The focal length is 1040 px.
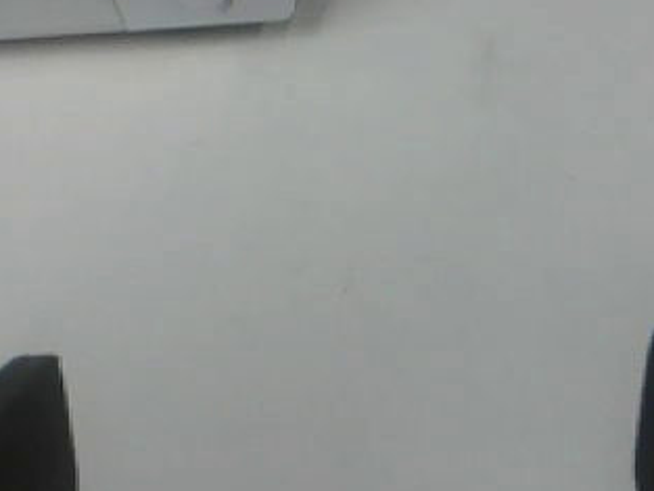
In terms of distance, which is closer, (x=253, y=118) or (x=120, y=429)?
(x=120, y=429)

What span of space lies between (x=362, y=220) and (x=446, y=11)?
0.14 meters

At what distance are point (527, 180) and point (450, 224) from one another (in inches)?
1.65

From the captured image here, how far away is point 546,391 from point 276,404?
104mm

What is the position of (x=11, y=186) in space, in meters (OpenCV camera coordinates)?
(-0.152, -0.029, 0.506)

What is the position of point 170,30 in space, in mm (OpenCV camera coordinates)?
(-85, -117, 560)

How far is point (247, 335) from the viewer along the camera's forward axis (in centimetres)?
44.0

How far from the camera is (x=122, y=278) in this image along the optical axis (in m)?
0.47

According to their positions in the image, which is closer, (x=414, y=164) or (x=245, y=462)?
(x=245, y=462)

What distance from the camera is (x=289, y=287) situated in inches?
17.74

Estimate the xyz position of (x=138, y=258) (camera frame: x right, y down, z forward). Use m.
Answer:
(-0.084, 0.005, 0.470)

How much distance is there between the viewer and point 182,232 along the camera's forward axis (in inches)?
18.73

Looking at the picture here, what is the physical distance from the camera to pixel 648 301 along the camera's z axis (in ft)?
1.39

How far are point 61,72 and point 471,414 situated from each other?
0.949 ft

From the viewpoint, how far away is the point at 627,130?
0.48 m

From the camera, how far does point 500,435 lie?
0.40 m

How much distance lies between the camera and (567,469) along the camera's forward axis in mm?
389

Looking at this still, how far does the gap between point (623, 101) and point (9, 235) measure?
293 millimetres

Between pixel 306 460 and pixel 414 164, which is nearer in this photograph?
pixel 306 460

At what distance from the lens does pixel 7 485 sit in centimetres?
11.0

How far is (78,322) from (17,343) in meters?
0.03
